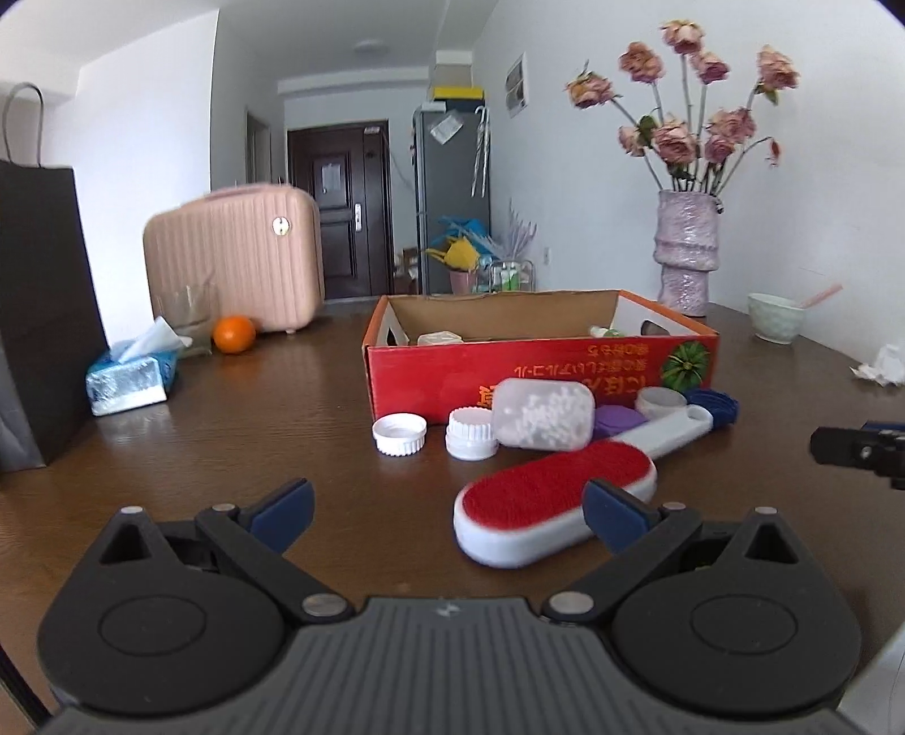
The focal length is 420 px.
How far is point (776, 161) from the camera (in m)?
0.518
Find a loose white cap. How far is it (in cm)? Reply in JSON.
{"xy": [398, 434], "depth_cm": 32.0}
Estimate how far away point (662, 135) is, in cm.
50.4
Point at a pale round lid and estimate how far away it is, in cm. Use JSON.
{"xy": [660, 400], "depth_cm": 32.8}
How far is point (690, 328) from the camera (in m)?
0.389
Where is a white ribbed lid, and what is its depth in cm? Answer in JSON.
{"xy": [472, 434], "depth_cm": 29.9}
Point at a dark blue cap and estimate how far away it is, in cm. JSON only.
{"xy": [714, 403], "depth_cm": 31.8}
